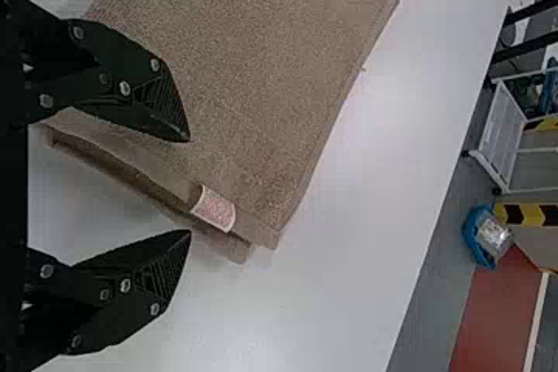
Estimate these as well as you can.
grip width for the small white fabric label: 1.6 centimetres.
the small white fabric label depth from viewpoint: 19.7 centimetres.
